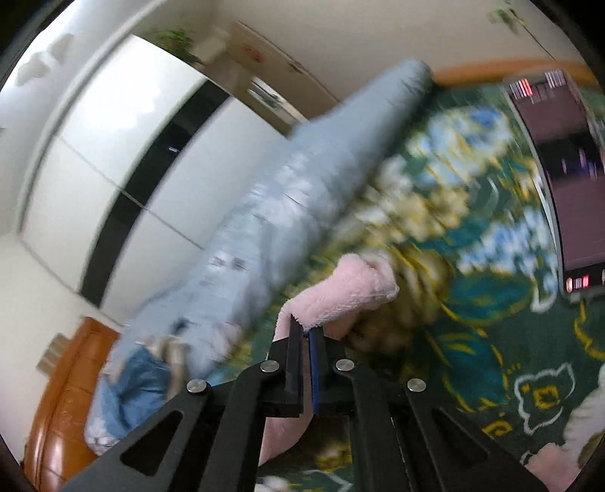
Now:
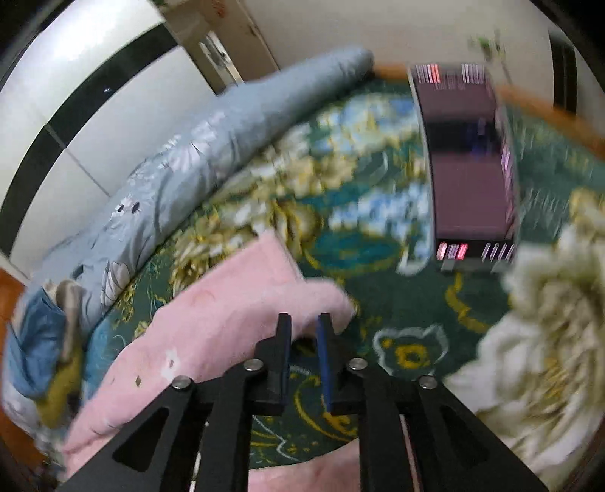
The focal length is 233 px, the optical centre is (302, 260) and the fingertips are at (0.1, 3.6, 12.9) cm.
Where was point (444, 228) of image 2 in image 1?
[570, 259]
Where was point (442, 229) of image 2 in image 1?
[570, 260]
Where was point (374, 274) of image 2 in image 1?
[511, 318]
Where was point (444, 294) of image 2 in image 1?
[572, 327]
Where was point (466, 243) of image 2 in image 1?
[588, 270]
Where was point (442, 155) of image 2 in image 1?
[558, 178]
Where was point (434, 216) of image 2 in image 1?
[561, 247]
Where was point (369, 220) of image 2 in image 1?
[498, 259]
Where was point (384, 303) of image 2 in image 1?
[522, 348]
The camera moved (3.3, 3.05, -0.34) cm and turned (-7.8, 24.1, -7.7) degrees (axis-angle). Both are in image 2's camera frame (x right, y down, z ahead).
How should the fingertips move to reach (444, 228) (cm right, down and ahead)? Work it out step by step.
Match in image 1: (570, 259)
Lens distortion: too large to triangulate
Estimated depth ≈ 14.9 cm
Right of the camera ≈ 10.6 cm
Down from the camera ≈ -2.4 cm
Offset = (right, down, depth) − fingertips = (10.6, -2.4, 14.9) − (0.1, 3.6, 12.9) = (10.5, -6.0, 2.0) cm
Between the fingers? no
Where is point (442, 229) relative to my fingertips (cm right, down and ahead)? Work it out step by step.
Match in image 1: (570, 260)
Lens distortion: too large to triangulate
Estimated depth ≈ 15.0 cm
Right of the camera ≈ 10.4 cm
Down from the camera ≈ -2.4 cm
Offset = (right, down, depth) − fingertips = (10.4, -2.4, 15.0) − (0.1, 3.6, 12.9) = (10.3, -6.0, 2.1) cm
Between the fingers? no
